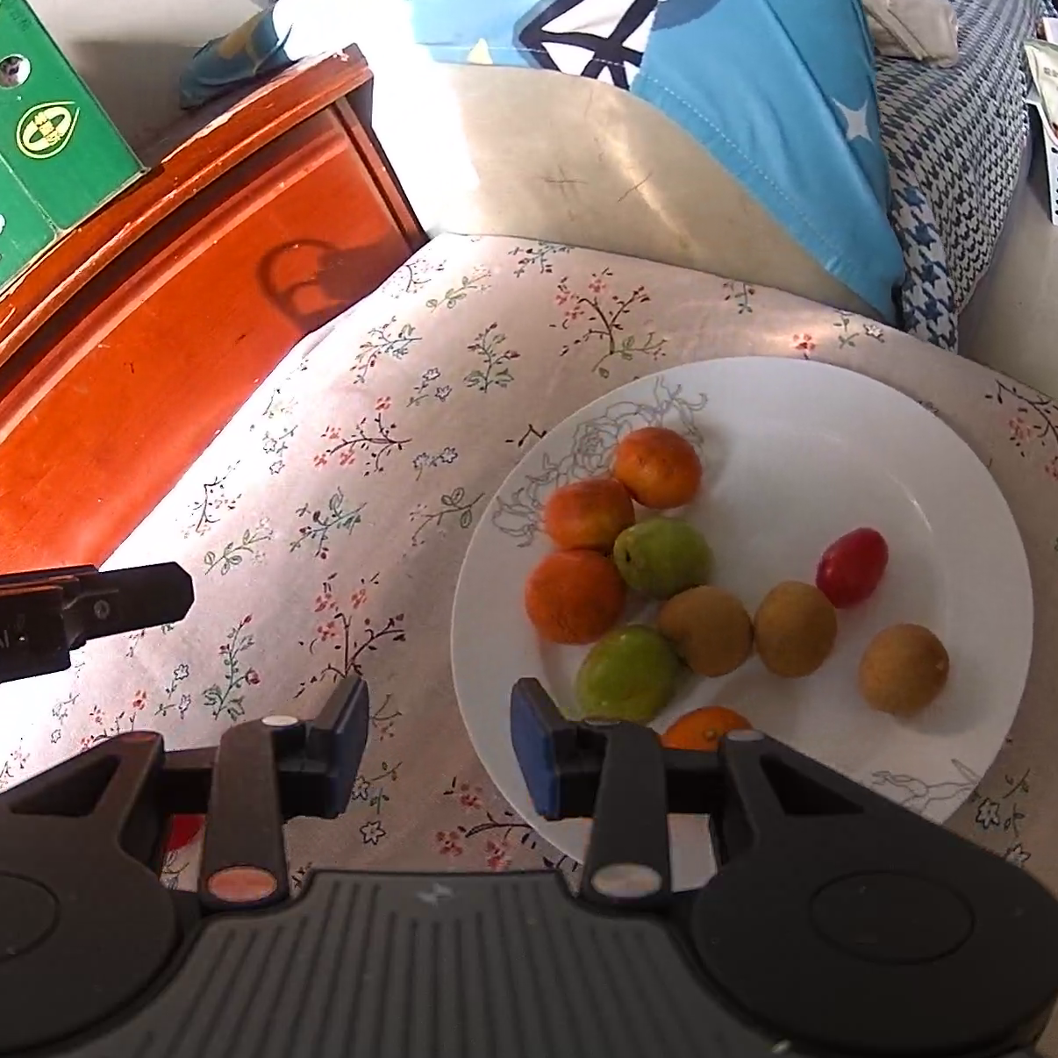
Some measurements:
Two claims: the round orange near x=575, y=592 is to the left of the red tomato near x=854, y=564, or the round orange near x=575, y=592 is to the right of the red tomato near x=854, y=564, from the camera's view. Which direction appears in the true claim: right or left?
left
Would the test x < width / 2 evaluate to true for the red tomato near x=854, y=564?
no
